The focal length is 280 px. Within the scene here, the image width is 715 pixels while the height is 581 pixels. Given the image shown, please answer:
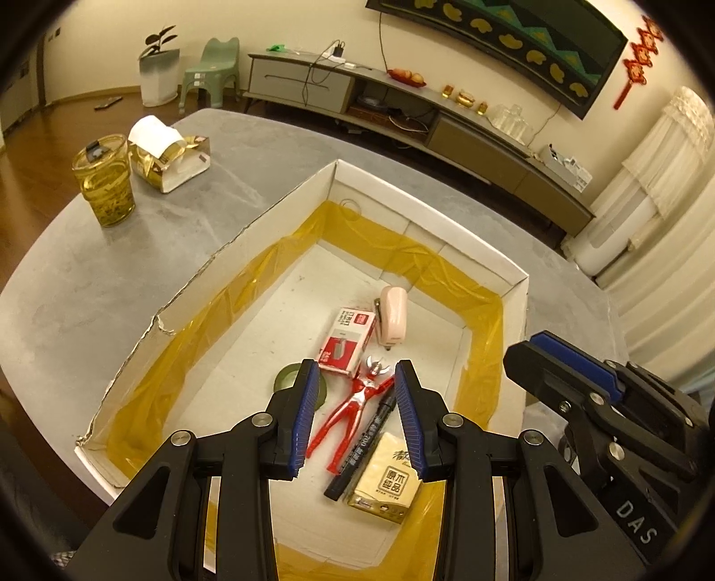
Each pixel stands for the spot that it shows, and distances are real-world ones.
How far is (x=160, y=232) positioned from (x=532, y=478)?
1.318ft

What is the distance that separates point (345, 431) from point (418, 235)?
0.648 ft

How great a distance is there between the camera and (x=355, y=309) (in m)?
0.278

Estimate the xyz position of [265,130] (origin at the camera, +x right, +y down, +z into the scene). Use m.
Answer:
(-0.182, -0.342, 0.474)

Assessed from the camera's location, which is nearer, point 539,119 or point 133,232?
point 133,232

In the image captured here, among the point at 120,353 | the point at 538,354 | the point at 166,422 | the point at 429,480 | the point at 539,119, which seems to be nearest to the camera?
the point at 429,480

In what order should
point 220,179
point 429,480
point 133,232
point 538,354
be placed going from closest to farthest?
point 429,480, point 538,354, point 133,232, point 220,179

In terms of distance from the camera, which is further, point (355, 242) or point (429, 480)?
point (355, 242)

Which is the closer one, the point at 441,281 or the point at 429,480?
the point at 429,480

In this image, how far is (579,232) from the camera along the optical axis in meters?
1.320

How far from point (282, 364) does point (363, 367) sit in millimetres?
79

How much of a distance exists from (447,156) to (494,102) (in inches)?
21.99

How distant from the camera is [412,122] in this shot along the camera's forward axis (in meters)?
1.358

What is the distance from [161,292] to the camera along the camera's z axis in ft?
0.816

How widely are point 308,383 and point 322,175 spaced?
0.625ft

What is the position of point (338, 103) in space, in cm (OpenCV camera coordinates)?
(-7.9, -103.7, 122.0)

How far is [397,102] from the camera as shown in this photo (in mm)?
1399

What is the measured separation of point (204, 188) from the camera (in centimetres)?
34.5

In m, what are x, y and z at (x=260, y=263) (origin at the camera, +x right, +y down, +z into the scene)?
(-0.075, -0.027, 0.212)

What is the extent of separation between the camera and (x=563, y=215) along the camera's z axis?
4.230 ft

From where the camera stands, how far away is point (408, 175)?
1.656ft

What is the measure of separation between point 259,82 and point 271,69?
0.372 feet

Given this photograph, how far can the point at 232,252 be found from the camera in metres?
0.163
